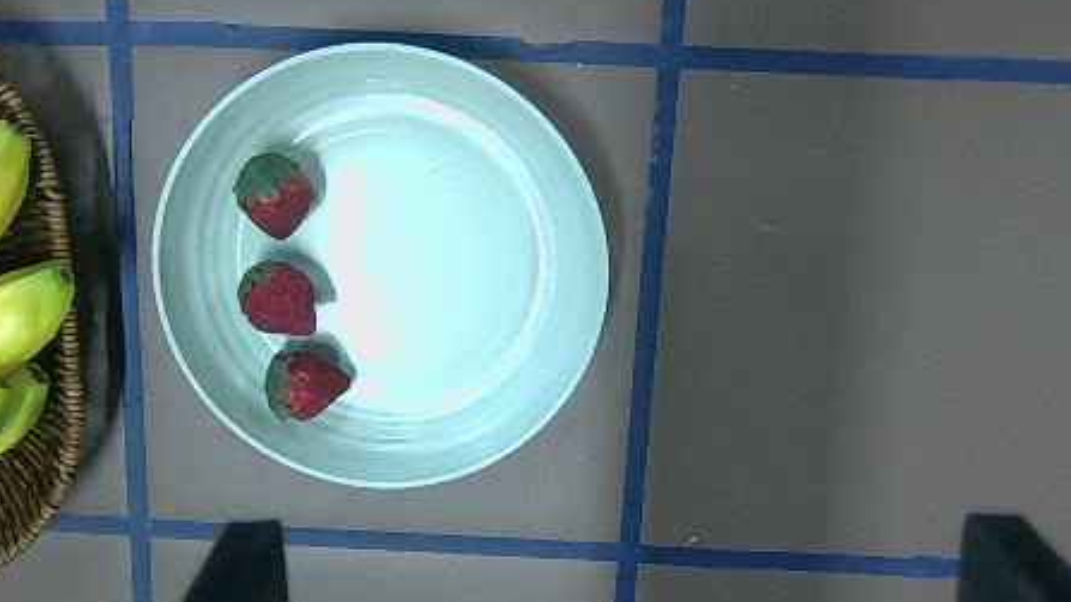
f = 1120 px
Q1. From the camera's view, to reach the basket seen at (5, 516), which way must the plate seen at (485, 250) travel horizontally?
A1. left

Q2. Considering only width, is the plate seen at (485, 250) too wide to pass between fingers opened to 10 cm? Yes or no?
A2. yes

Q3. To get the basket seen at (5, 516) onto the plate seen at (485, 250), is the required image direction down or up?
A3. up

